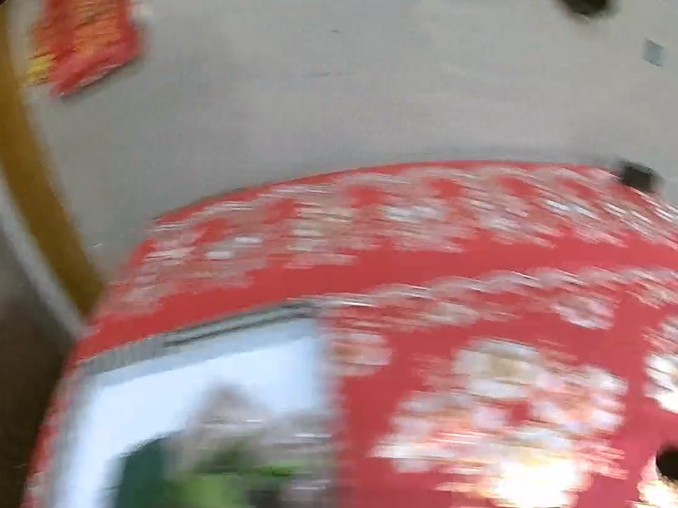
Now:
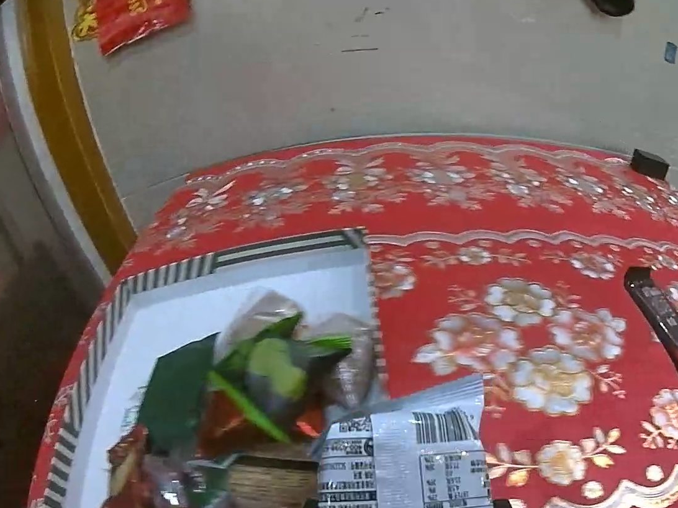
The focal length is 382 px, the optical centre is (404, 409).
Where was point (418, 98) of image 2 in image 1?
[389, 122]
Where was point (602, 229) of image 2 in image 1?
[592, 263]
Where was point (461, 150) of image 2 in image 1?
[437, 178]
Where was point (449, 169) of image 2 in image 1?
[424, 203]
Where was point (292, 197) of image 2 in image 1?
[258, 248]
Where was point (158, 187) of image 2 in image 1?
[127, 233]
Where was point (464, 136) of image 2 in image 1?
[440, 160]
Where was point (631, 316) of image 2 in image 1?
[625, 372]
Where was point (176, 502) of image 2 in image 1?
out of view
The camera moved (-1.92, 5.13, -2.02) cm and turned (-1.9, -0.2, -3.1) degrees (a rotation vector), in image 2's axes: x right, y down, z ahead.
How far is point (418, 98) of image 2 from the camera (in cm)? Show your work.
In image 1: (389, 122)
Lens distortion: too large to triangulate
Depth by eye ≈ 45.2 cm
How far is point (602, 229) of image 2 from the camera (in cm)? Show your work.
In image 1: (592, 263)
Lens distortion: too large to triangulate
Depth by eye ≈ 35.3 cm
